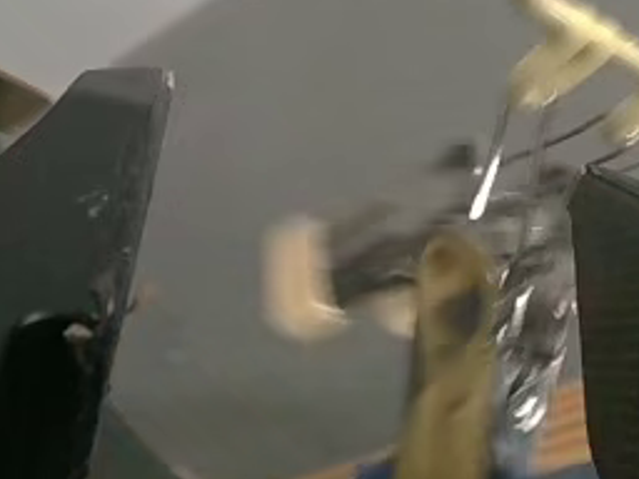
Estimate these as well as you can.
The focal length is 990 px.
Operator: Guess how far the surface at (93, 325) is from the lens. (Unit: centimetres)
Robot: approx. 7 cm
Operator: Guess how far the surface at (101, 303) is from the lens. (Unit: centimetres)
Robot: approx. 7 cm
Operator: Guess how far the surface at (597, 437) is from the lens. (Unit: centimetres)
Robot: approx. 9 cm
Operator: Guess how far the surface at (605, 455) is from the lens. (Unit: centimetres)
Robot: approx. 9 cm
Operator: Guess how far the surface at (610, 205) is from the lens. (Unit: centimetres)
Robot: approx. 10 cm
